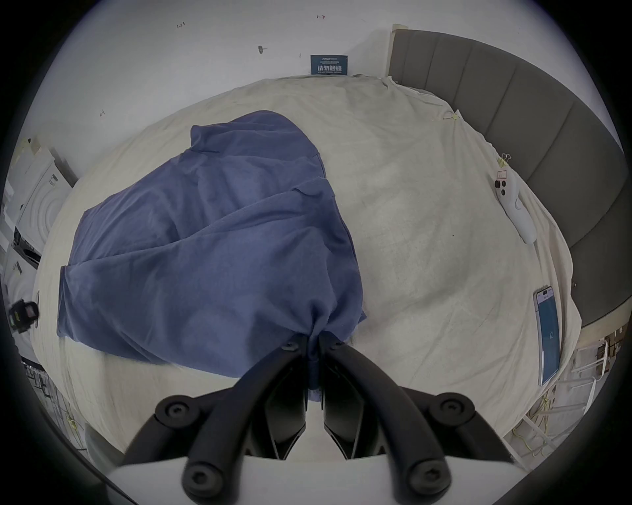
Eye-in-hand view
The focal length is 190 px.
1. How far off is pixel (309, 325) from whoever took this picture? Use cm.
12 cm
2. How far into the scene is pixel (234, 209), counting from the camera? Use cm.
19 cm
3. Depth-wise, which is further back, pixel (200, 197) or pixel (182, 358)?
pixel (200, 197)
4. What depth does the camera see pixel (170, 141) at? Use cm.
32 cm
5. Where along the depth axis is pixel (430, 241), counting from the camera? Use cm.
18 cm
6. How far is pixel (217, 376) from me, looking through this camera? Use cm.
13 cm
